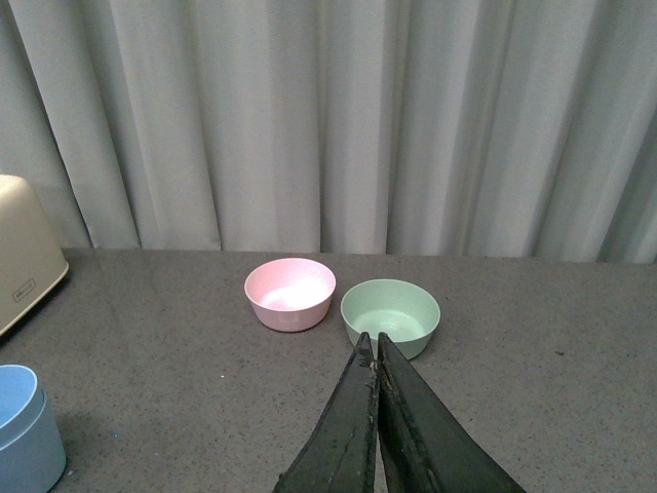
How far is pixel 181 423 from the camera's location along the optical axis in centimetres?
40.9

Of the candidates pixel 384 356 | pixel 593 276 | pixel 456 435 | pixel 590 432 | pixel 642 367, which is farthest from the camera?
pixel 593 276

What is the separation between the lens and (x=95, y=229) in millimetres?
690

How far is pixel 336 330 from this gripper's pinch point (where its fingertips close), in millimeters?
436

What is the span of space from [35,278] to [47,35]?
1.039 ft

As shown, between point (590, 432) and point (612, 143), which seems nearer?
point (590, 432)

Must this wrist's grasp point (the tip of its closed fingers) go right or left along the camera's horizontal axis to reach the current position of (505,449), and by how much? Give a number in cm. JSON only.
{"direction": "right", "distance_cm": 15.9}

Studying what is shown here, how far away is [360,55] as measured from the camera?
0.550m

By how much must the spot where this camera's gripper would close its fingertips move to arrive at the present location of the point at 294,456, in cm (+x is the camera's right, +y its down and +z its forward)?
(-4.0, 16.8, 27.6)

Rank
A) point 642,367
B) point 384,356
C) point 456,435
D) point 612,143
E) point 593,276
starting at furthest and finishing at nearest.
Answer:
point 593,276
point 612,143
point 642,367
point 384,356
point 456,435

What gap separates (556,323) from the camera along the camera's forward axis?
0.543 m

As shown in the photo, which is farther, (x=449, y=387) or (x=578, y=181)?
(x=578, y=181)

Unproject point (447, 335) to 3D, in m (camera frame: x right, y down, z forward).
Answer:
(0.150, 0.107, 0.521)

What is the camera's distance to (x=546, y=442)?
39.0 centimetres

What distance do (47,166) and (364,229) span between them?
50.9cm

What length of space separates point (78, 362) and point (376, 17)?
56.1 cm

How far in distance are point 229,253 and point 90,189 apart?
236mm

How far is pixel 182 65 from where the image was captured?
0.554m

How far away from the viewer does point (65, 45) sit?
52.4 centimetres

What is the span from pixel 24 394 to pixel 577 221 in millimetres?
776

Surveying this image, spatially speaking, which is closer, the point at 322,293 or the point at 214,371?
the point at 214,371

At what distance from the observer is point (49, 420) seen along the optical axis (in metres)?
0.340

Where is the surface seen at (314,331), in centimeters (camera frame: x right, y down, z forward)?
(-1.9, 10.3, 52.7)

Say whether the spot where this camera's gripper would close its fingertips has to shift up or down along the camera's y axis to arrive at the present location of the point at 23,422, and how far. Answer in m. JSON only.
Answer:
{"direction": "down", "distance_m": 0.108}

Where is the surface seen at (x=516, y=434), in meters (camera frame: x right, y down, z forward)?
(0.184, 0.180, 0.397)

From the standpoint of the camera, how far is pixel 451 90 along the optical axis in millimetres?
577

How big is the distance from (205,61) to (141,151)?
163 mm
